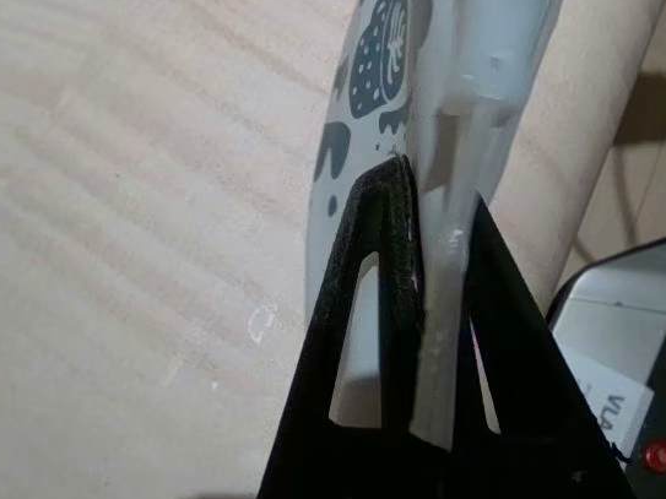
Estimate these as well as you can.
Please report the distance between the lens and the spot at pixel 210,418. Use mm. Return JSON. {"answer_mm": 181}
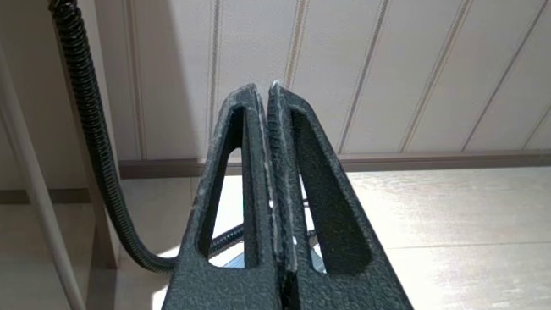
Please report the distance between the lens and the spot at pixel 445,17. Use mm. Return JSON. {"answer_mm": 815}
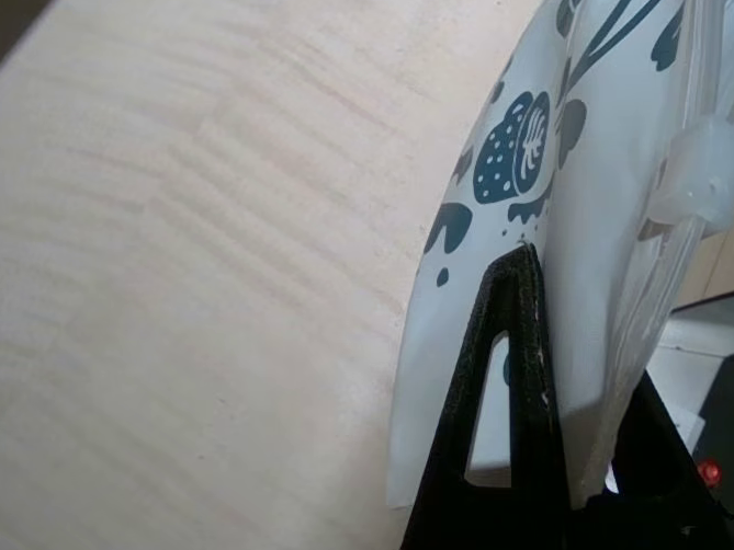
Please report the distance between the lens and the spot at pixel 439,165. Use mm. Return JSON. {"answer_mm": 256}
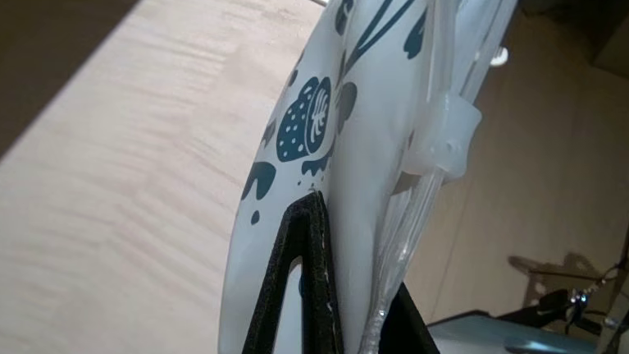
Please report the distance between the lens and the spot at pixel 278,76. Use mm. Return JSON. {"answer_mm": 356}
